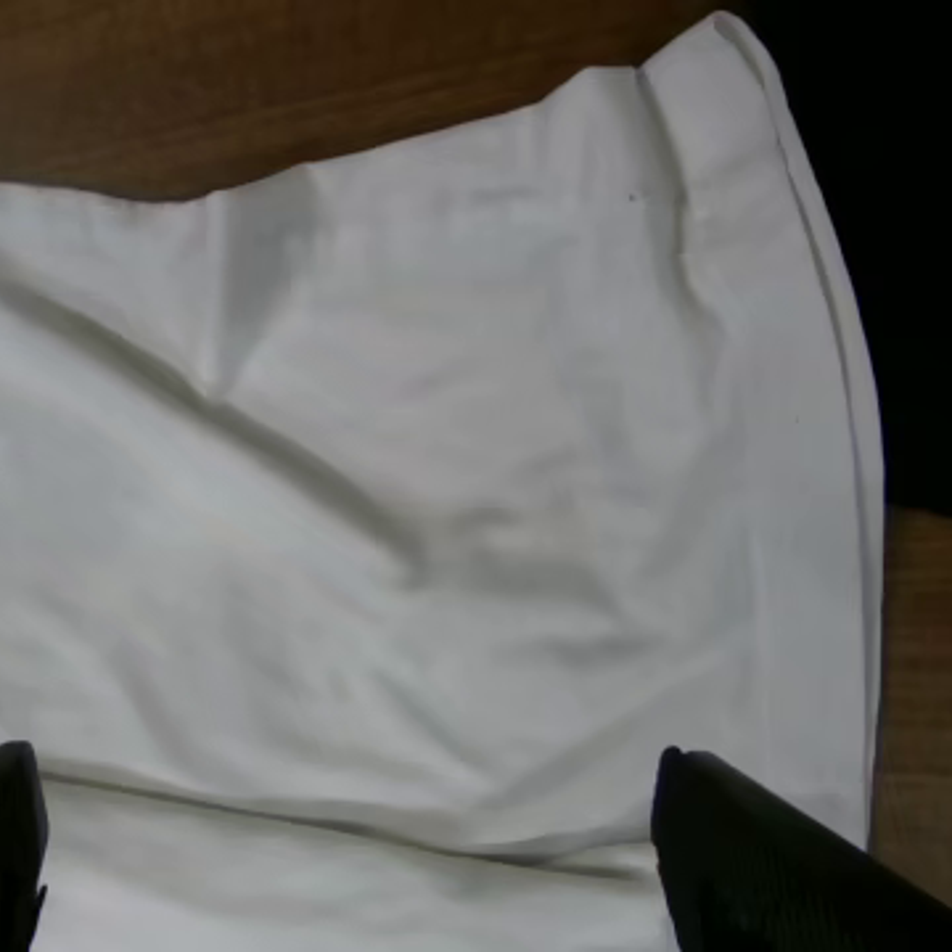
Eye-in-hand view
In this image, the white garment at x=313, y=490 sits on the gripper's left.
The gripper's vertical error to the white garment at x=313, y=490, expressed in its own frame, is 1.6 inches down.
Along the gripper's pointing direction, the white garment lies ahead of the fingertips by 6.4 inches.
